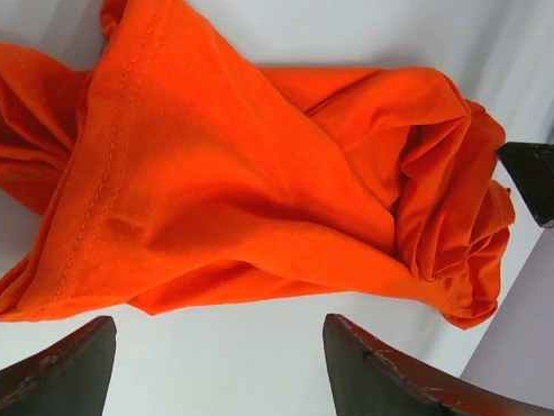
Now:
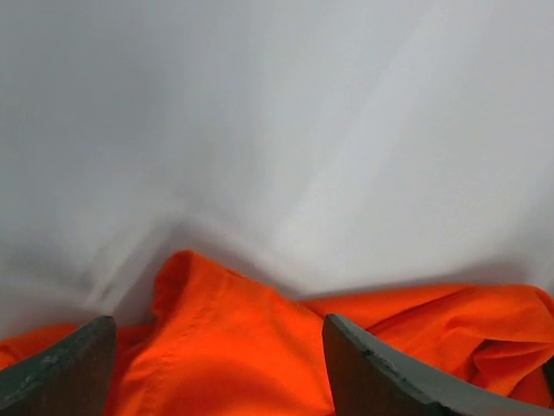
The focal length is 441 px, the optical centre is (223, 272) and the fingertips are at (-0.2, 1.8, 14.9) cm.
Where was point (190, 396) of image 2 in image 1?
[158, 122]
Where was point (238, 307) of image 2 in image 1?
[187, 24]
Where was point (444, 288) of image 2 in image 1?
[363, 70]
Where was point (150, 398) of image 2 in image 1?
[119, 112]
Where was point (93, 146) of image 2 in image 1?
out of view
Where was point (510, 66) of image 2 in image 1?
out of view
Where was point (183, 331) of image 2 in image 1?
[140, 38]
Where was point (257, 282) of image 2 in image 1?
[201, 16]
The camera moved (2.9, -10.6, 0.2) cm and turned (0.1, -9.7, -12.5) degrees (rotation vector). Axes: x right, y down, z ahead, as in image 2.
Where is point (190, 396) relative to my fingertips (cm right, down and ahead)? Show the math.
Same point in image 1: (158, 122)
Lens distortion: small
Without the rotation = (158, 122) rotated by (-0.1, 9.7, 12.5) degrees = (266, 121)
Parallax in y = 121 - 396 = -275 px
Pixels from centre = 121 - 272 = -151 px
Depth = (focal length · move down - pixels from centre · move ahead) / parallax = (441 · (-10.6) - (-151) · 0.2) / (-275) = (-4674.6 - (-30.2)) / (-275) = -4644.4 / (-275) = 16.9 cm
Right of the camera = (x - centre x) · depth / focal length = (190 - 223) · 16.9 / 441 = -1.3 cm
Down from the camera = (y - centre y) · depth / focal length = (396 - 272) · 16.9 / 441 = 4.8 cm
From the fingertips = (right, down, depth) - fingertips = (-1.3, 4.8, 16.9) - (-0.2, 1.8, 14.9) = (-1.1, 3.0, 2.0) cm
Would the fingertips close on that exact spot? no
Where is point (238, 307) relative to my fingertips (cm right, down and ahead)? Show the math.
Same point in image 1: (187, 24)
Lens distortion: small
Without the rotation = (187, 24) rotated by (-0.1, 9.7, 12.5) degrees = (316, 29)
Parallax in y = 29 - 307 = -278 px
Pixels from centre = 29 - 272 = -243 px
Depth = (focal length · move down - pixels from centre · move ahead) / parallax = (441 · (-10.6) - (-243) · 0.2) / (-278) = (-4674.6 - (-48.6)) / (-278) = -4626 / (-278) = 16.6 cm
Right of the camera = (x - centre x) · depth / focal length = (238 - 223) · 16.6 / 441 = 0.6 cm
Down from the camera = (y - centre y) · depth / focal length = (307 - 272) · 16.6 / 441 = 1.3 cm
From the fingertips = (right, down, depth) - fingertips = (0.6, 1.3, 16.6) - (-0.2, 1.8, 14.9) = (0.8, -0.5, 1.7) cm
Would the fingertips close on that exact spot? maybe
